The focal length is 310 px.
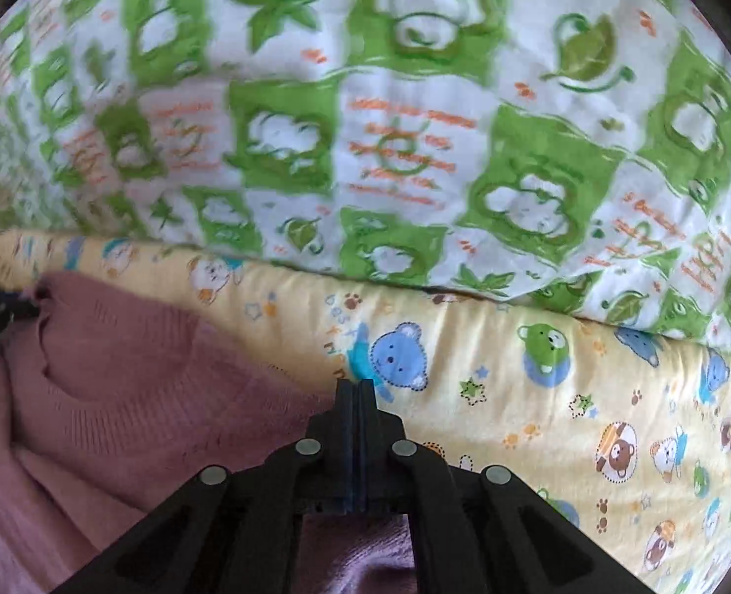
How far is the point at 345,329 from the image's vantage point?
0.126 m

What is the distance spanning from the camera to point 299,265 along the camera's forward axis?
5.45 inches

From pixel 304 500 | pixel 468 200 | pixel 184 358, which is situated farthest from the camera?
pixel 184 358

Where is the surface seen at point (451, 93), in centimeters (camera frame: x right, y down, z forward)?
(2.2, -5.2, 6.3)

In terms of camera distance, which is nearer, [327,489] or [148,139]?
[327,489]

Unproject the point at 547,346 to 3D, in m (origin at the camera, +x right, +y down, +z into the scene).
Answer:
(0.078, 0.020, 0.112)

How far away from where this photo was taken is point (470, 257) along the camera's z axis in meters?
0.105

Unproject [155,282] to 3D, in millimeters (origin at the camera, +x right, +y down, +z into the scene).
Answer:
(-113, -9, 137)

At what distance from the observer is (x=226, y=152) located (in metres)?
0.093

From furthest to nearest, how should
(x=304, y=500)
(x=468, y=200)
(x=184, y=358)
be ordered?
(x=184, y=358) > (x=468, y=200) > (x=304, y=500)

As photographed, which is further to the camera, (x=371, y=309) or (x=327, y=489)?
(x=371, y=309)

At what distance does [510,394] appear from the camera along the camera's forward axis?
11.0 centimetres

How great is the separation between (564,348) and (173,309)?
0.182 metres

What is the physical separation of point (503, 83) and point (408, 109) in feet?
0.087

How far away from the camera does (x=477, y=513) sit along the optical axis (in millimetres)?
59

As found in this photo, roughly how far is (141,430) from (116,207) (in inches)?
5.00

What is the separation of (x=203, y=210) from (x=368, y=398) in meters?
0.110

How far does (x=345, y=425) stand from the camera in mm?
87

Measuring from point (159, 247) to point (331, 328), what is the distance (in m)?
0.112

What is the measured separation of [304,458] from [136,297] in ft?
0.426

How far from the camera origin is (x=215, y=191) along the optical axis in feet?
0.367

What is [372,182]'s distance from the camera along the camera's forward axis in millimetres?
92

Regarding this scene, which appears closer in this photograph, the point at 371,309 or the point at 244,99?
the point at 244,99
